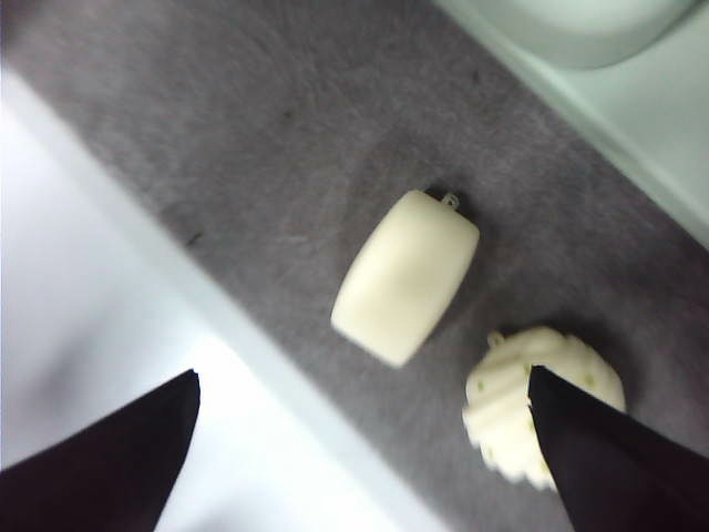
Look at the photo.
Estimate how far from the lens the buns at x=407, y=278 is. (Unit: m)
0.173 m
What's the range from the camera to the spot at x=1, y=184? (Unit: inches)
9.9 in
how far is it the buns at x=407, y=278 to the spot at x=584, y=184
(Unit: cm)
7.9 cm
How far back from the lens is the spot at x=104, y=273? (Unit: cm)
24.2 cm
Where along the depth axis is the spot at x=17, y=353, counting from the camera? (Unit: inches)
10.2 in
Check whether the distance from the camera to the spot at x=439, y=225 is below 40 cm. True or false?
true
